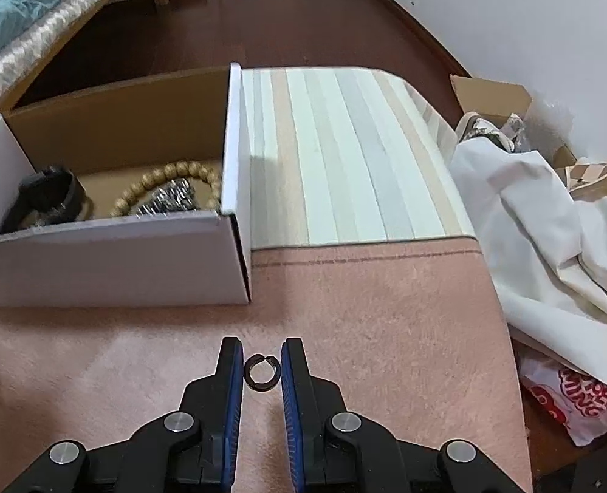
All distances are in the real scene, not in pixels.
The direct distance between the point at <517, 144> and the point at <329, 399> works out to 86 centimetres.
Looking through the camera, the point at <9, 458> is about 13 centimetres away.
The direct distance between the point at <370, 23> and the point at <569, 115> works out to 116 centimetres.
Relative to the camera, the point at <497, 161> sits at a depth of 59 centimetres.
